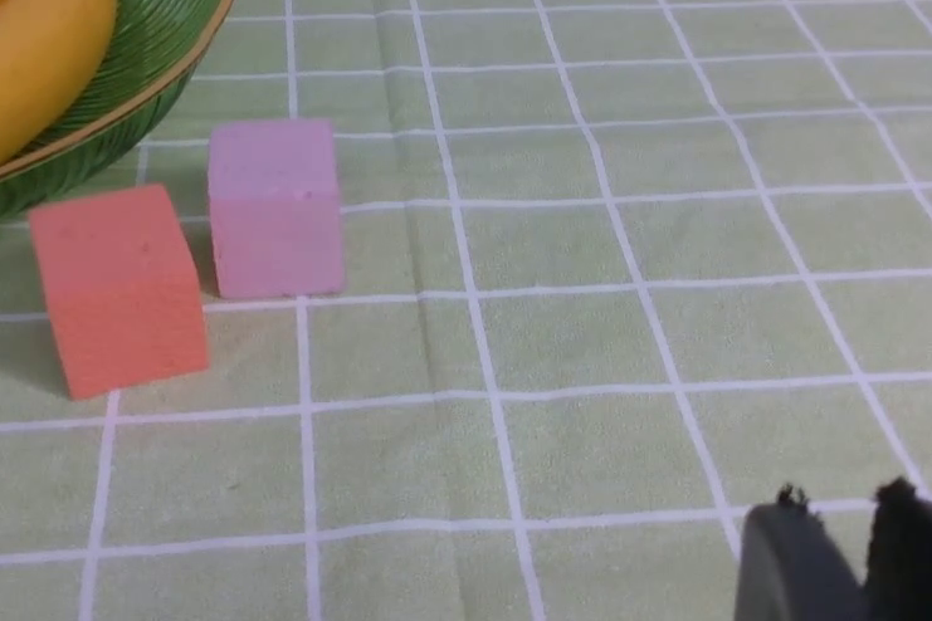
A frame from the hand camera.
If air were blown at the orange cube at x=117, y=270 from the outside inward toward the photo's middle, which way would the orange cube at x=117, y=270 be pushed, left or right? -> Right.
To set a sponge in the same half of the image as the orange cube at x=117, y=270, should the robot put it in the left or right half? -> Left.
